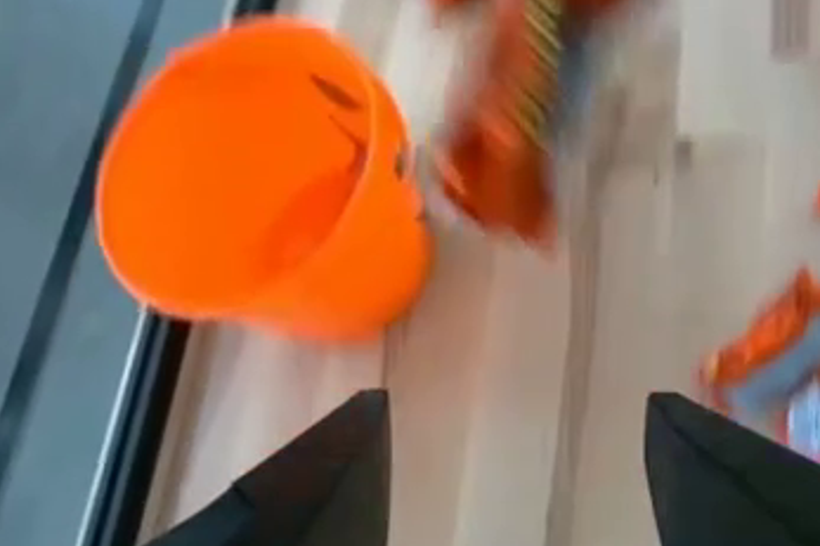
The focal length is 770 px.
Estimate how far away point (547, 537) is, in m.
0.351
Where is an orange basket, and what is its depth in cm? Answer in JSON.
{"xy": [263, 232], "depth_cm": 45.2}
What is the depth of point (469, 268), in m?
0.411
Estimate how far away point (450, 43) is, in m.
0.464
